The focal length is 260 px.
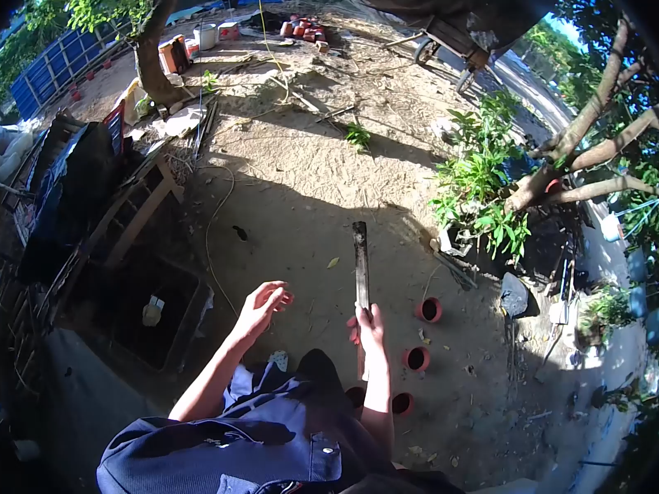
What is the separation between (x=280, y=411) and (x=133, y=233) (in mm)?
1277

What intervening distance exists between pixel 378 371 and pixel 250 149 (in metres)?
1.82

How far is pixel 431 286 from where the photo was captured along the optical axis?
1.66 meters

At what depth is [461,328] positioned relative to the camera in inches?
63.06

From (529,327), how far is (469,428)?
1.12 meters

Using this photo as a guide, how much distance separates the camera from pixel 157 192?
1187 millimetres

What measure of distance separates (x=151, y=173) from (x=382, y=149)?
1809 millimetres

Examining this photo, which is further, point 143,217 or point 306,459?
point 143,217

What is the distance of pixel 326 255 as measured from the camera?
1.66 m

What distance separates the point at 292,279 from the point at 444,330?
1097 mm

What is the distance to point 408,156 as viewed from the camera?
205.2 centimetres

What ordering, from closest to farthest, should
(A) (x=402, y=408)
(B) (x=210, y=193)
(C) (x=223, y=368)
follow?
(C) (x=223, y=368)
(A) (x=402, y=408)
(B) (x=210, y=193)

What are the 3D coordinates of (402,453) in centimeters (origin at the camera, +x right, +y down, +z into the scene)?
(50.4, 136.7, 122.0)

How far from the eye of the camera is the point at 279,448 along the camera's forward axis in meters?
0.23

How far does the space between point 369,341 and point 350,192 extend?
1455 millimetres

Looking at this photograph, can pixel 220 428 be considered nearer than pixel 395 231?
Yes

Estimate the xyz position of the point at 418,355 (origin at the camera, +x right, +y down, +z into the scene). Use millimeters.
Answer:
(543, 646, 1369)

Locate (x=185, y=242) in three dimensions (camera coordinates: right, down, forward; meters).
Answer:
(-0.901, -0.030, 1.414)

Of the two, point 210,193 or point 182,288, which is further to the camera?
point 210,193

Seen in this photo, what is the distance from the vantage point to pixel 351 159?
6.255ft

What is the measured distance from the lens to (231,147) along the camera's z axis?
179.8cm

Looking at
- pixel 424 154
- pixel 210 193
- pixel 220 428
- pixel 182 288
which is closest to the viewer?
pixel 220 428

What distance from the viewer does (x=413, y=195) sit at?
1897 mm
